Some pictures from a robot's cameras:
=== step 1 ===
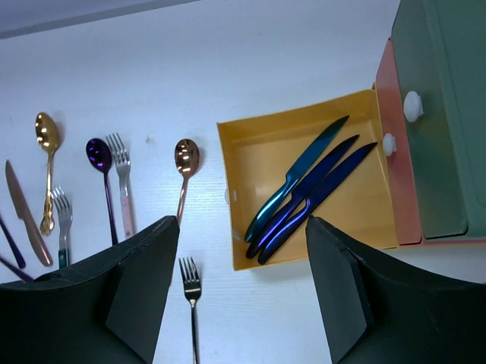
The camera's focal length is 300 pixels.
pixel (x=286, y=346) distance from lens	35 centimeters
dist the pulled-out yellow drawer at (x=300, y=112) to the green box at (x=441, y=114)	21 centimeters
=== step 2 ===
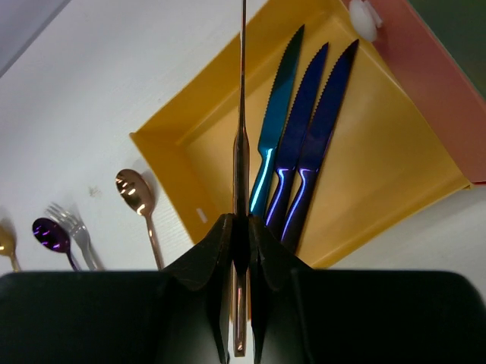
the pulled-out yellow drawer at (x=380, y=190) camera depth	23 centimeters
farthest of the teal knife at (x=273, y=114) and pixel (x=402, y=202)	the teal knife at (x=273, y=114)
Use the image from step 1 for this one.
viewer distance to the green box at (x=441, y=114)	18 centimeters
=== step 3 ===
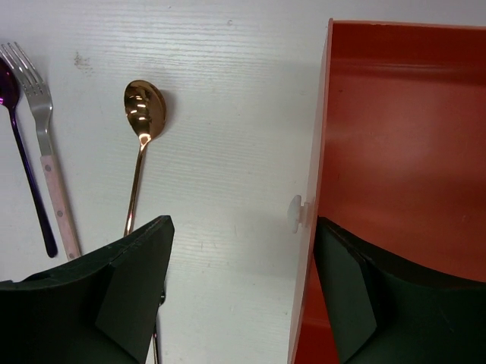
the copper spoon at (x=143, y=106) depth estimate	24 centimeters
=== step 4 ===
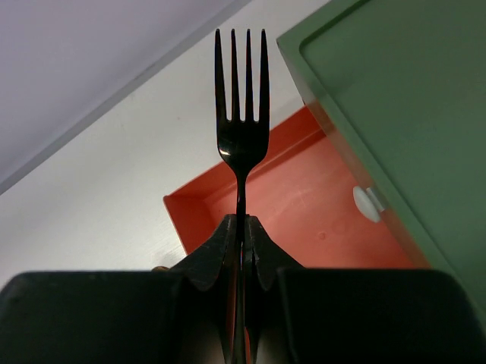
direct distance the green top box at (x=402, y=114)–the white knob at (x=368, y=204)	5 centimeters
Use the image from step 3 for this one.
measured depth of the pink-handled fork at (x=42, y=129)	28 centimeters
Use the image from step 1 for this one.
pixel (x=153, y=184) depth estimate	45 centimeters
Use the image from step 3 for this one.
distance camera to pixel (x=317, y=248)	14 centimeters
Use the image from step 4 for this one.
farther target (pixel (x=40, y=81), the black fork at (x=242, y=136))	pixel (x=40, y=81)
